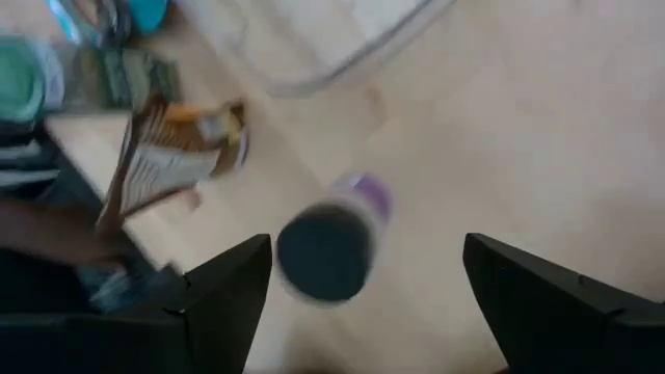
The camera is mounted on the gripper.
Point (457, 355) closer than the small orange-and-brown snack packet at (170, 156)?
No.
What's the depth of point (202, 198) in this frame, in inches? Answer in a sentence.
Relative to the camera, point (202, 198) sits at a depth of 11.3 in.
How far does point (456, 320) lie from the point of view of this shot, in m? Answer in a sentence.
The distance from the camera to point (456, 320) is 0.242 m.
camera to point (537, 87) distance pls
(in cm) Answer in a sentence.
From the lens, point (537, 87) is about 19.9 cm away.
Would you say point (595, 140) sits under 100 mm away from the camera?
No.
